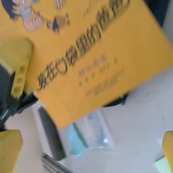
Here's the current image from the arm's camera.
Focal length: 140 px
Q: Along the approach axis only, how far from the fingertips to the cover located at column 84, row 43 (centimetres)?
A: 6.8 cm
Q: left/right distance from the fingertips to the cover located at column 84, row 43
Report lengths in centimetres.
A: left 0.8 cm
